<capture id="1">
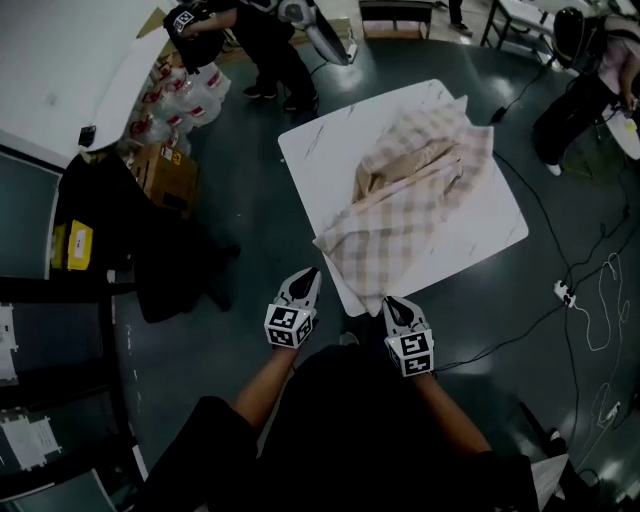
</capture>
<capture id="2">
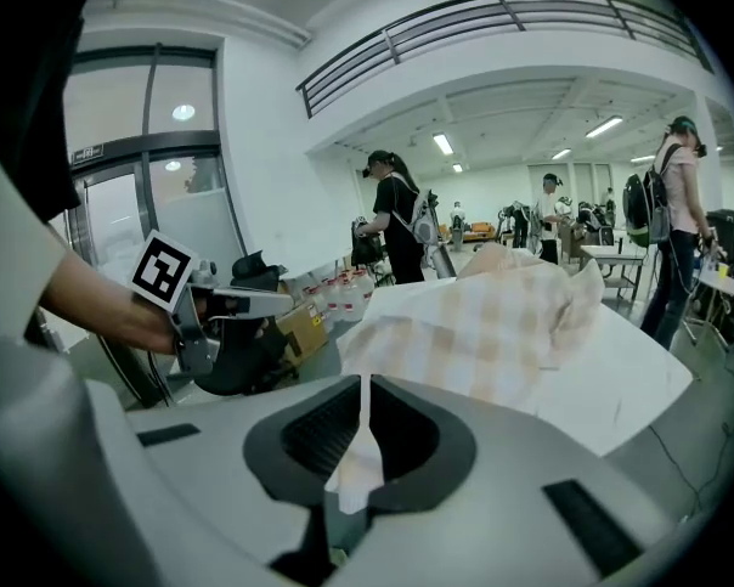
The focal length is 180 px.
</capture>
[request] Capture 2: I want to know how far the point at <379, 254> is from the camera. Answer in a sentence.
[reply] The camera is 1.54 m from the point at <379, 254>.
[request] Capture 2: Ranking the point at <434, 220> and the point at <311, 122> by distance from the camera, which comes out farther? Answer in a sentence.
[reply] The point at <311, 122> is farther.
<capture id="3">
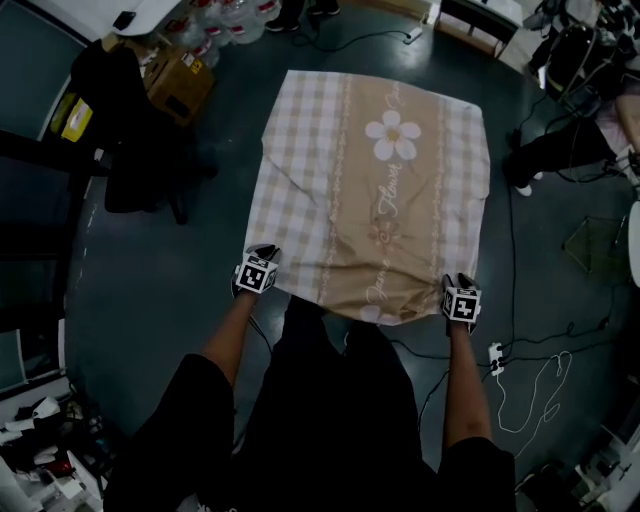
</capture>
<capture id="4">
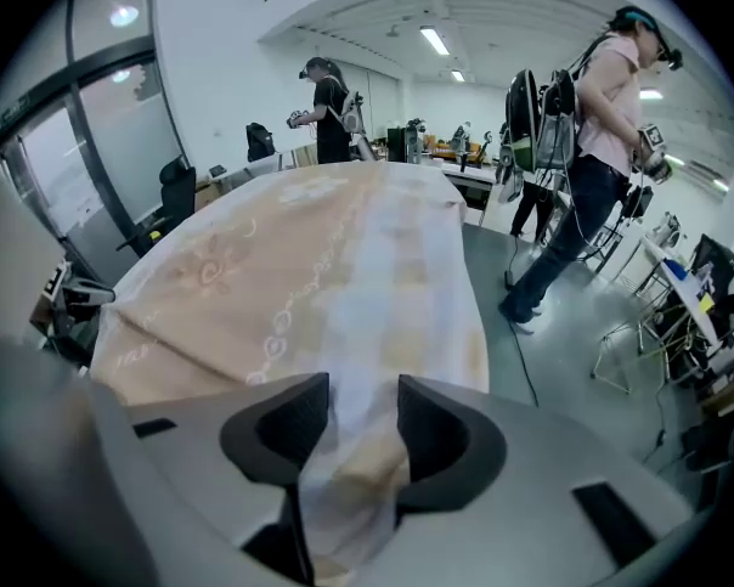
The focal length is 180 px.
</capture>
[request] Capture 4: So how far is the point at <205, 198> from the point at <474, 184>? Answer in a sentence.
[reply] That's roughly 2.54 m.
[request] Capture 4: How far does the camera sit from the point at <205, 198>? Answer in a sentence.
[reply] The depth is 1.35 m.
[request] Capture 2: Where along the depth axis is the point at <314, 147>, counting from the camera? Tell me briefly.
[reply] Roughly 2.24 m.
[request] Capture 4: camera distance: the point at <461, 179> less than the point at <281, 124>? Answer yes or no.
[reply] Yes
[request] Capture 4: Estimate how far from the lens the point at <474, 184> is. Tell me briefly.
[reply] Somewhere near 1.29 m.
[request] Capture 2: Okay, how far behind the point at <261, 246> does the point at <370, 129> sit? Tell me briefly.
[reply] Just about 0.42 m.
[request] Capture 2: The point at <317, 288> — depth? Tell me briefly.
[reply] 2.13 m or so.
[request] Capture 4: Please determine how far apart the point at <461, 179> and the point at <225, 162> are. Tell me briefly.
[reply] About 2.56 m, straight-line.
